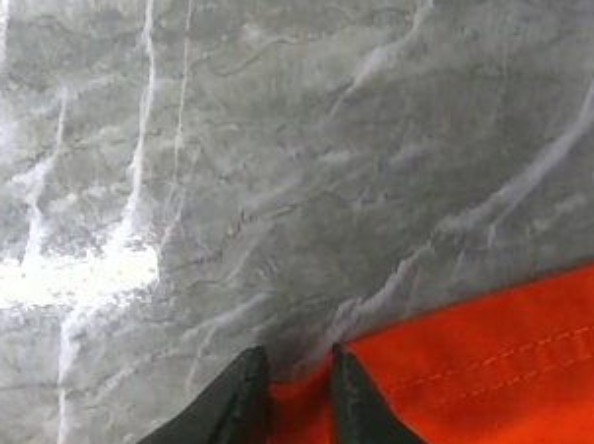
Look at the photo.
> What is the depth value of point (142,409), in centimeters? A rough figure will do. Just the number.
15
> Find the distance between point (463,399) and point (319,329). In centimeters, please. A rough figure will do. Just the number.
3
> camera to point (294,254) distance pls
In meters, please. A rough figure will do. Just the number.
0.14
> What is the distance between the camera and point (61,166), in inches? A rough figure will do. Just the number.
5
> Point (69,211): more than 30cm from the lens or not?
no
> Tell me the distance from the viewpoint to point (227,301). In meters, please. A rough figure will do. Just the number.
0.15
